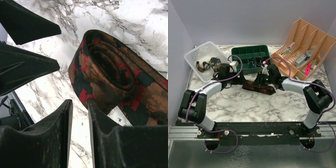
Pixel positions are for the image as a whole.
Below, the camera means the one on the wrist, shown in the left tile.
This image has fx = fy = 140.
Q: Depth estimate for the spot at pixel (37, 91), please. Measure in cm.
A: ~37.9cm.
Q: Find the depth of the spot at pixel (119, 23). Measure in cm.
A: ~19.4cm.
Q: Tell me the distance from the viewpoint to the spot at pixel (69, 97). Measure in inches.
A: ~11.2in.
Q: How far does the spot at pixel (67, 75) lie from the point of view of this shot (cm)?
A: ~28.4cm.
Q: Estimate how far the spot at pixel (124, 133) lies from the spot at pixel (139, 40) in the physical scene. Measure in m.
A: ~0.172m.
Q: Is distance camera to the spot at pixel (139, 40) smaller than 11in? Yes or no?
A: Yes.
